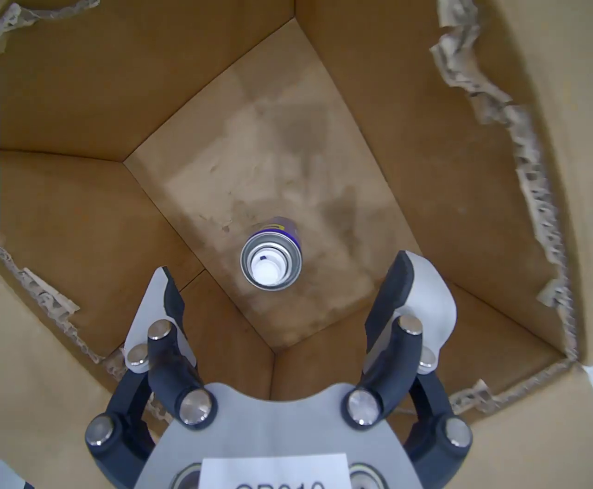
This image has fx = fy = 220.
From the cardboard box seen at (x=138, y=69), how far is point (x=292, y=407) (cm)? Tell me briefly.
My estimate is 20.5cm.

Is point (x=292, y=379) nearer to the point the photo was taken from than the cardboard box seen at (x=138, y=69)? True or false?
False

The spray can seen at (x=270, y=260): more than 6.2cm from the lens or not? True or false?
True

